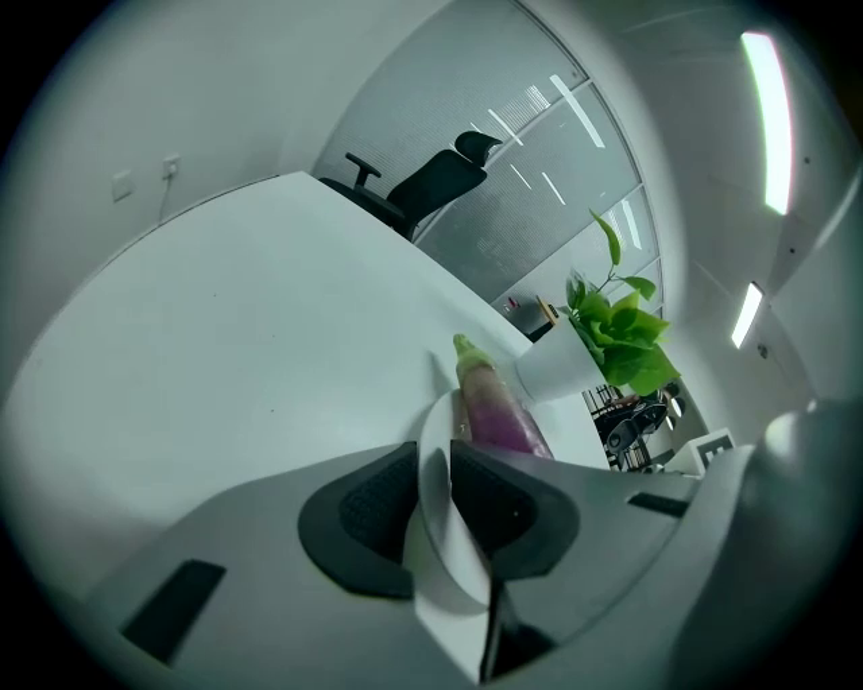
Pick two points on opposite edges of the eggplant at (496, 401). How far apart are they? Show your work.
True size ~ 3.2 cm
Edges: (470, 420), (511, 392)
Size in the image = sqrt((511 - 470)**2 + (420 - 392)**2) = 50 px
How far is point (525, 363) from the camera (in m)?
0.27
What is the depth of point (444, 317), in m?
0.22
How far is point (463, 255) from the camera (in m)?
1.88
